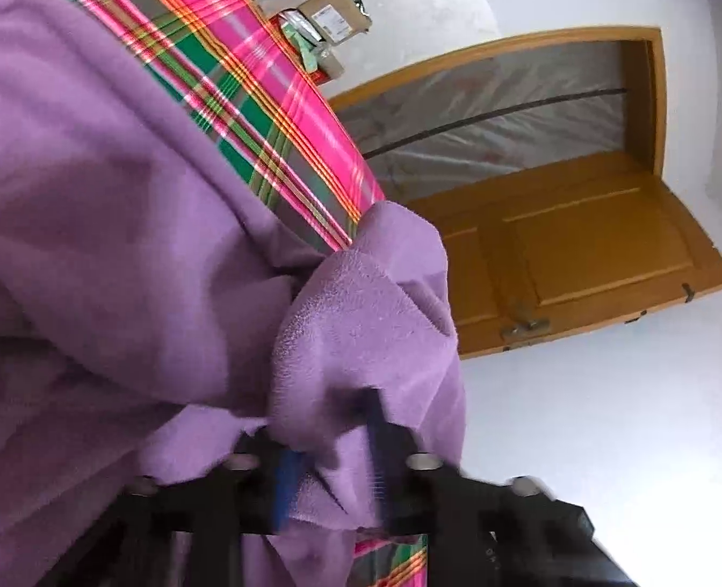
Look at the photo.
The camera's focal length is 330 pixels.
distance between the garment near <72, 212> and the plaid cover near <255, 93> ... 21.2 cm
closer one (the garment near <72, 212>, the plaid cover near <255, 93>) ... the garment
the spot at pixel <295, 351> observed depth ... 11.5 cm
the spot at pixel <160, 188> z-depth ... 13.2 cm
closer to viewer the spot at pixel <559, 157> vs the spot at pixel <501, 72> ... the spot at pixel <501, 72>
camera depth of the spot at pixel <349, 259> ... 13.1 cm
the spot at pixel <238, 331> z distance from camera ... 14.5 cm
